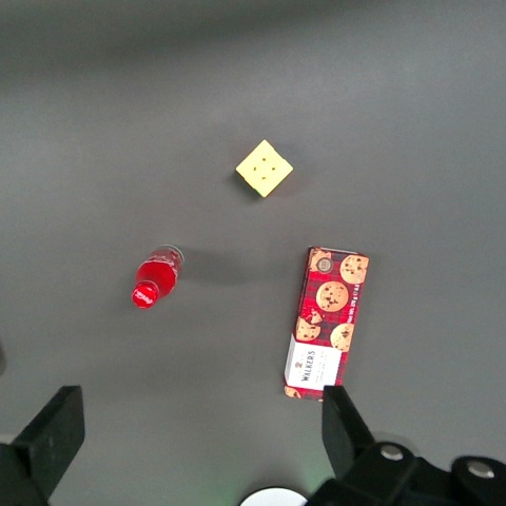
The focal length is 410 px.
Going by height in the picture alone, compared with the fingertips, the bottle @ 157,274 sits higher.
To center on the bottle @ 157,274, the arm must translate left.
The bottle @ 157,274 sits 498 millimeters from the camera.
